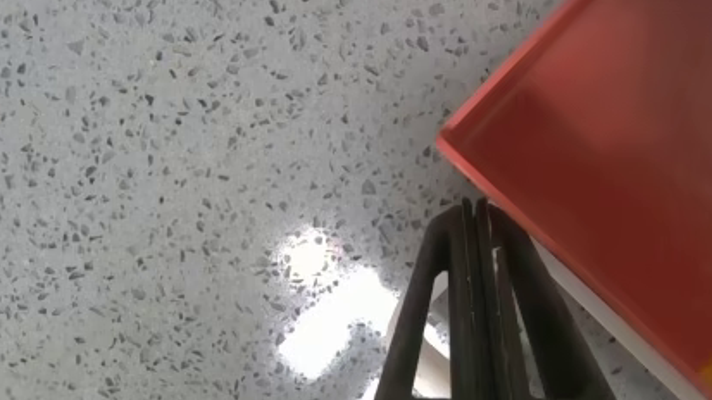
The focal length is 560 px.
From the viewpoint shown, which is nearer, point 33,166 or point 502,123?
point 502,123

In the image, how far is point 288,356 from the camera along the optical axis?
195mm

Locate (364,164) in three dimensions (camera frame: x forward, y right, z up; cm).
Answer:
(18.3, 0.3, 1.1)

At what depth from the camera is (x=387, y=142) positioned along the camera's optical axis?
181 millimetres

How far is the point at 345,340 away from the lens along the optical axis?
7.48 inches

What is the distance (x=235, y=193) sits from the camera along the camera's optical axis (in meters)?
0.19

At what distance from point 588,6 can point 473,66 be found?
3.7 centimetres

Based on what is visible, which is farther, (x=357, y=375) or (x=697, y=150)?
(x=357, y=375)

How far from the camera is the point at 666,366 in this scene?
164 mm

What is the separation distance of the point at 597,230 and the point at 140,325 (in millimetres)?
158

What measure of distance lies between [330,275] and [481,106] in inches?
2.90

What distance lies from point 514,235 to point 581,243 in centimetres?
6.5

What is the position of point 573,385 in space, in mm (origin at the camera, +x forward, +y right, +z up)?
(78, 32, -28)

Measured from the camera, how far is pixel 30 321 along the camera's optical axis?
0.21m

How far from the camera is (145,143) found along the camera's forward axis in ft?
0.65

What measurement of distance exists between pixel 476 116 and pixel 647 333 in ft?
0.28

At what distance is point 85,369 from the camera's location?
0.21 meters

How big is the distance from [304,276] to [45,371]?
0.10 metres

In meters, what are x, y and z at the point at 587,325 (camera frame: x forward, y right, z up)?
(0.173, 0.076, -0.041)

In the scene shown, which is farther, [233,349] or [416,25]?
[233,349]

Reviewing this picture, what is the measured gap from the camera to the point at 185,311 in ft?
0.66
